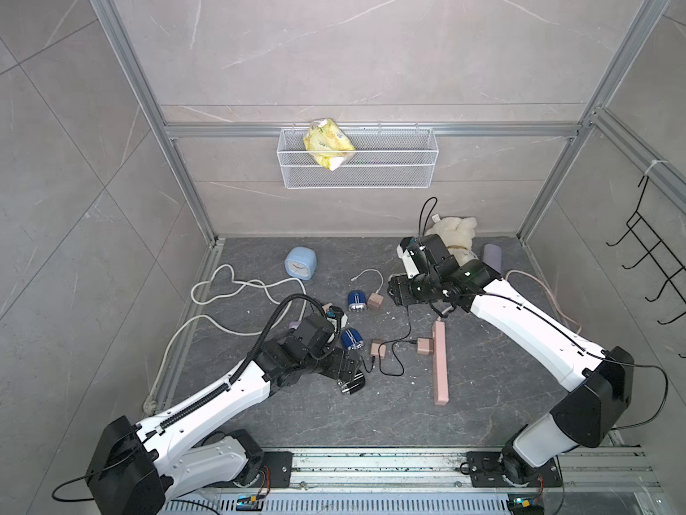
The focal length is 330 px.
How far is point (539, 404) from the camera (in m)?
0.850
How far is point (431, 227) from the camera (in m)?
1.175
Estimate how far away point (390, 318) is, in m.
1.014
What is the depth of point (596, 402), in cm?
41.1
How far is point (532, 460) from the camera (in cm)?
62.0
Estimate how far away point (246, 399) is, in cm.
50.0
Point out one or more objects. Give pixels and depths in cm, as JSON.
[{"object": "black silver shaver", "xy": [359, 380], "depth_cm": 85.8}, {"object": "pink charger on pink strip", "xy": [425, 346], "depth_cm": 92.7}, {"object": "blue shaver held", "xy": [357, 301], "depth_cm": 101.3}, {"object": "pink USB charger front", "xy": [375, 300], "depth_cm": 102.5}, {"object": "thin white USB cable", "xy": [354, 278], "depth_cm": 109.2}, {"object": "thick white power cord", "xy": [222, 327], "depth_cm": 96.9}]
